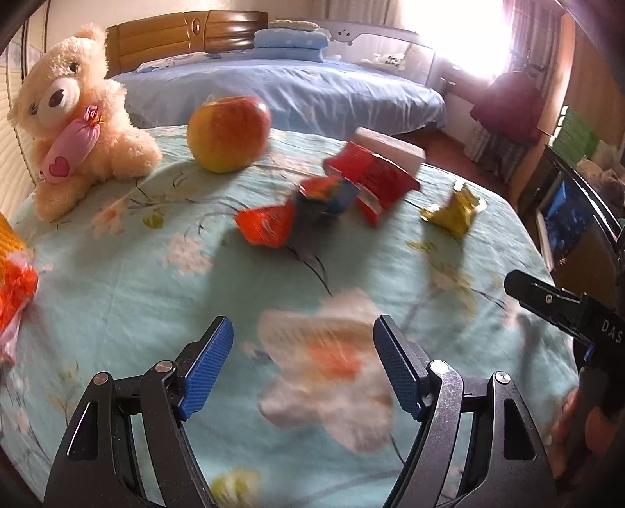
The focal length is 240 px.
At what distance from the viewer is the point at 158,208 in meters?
0.196

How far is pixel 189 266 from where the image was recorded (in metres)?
0.160

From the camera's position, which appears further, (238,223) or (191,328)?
(238,223)

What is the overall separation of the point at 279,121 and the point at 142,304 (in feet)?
1.440

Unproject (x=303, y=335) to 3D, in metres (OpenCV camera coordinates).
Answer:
(0.002, 0.047, 0.139)

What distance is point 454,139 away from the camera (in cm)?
197.7

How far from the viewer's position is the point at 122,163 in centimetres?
20.4

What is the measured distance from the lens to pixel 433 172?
29.5 centimetres

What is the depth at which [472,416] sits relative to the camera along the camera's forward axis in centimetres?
10.3

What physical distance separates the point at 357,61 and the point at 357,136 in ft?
7.010

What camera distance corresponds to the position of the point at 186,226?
7.25 inches

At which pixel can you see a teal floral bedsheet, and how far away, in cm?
(129, 281), 14.5 cm

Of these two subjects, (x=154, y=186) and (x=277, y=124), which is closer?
(x=154, y=186)

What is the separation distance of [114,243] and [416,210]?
11.57 inches

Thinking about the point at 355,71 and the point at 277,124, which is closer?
the point at 277,124

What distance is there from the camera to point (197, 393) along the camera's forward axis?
7.0 cm

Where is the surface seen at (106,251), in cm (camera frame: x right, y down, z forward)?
(-16.8, -0.5, 15.8)

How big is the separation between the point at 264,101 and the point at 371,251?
404 millimetres
